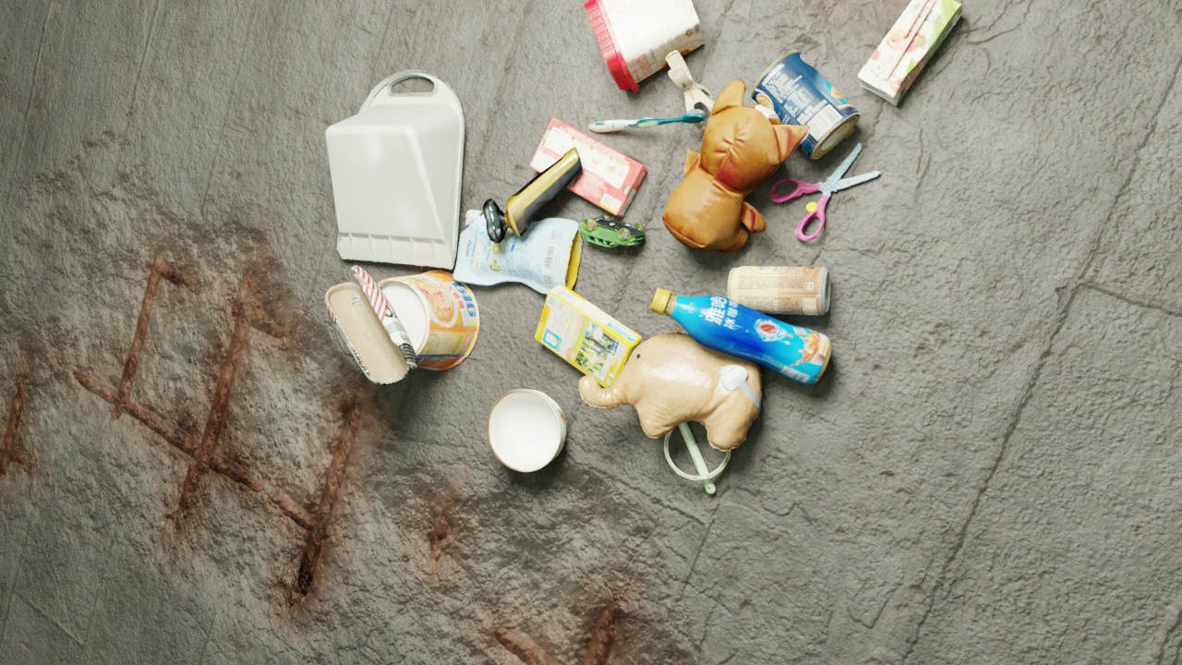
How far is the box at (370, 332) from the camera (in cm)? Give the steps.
Endpoints: (342, 282), (401, 379)
Real span ~ 15.2 cm
Apparent span = sqrt((401 - 342)**2 + (379 - 282)**2) = 114 px
Focal length ~ 850 px
Depth = focal length * real span / apparent span = 850 * 15.2 / 114 = 113.3 cm
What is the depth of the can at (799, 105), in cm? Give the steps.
Endpoints: (769, 66), (841, 141)
Real span ~ 12.4 cm
Apparent span = sqrt((841 - 769)**2 + (141 - 66)**2) = 104 px
Depth = focal length * real span / apparent span = 850 * 12.4 / 104 = 101.3 cm
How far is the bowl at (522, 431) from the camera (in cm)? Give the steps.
Endpoints: (526, 388), (526, 472)
Real span ~ 11.7 cm
Apparent span = 472 - 388 = 84 px
Depth = focal length * real span / apparent span = 850 * 11.7 / 84 = 118.4 cm
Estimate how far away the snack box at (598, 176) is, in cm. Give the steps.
Endpoints: (539, 142), (635, 193)
Real span ~ 14.8 cm
Apparent span = sqrt((635 - 539)**2 + (193 - 142)**2) = 109 px
Depth = focal length * real span / apparent span = 850 * 14.8 / 109 = 115.4 cm
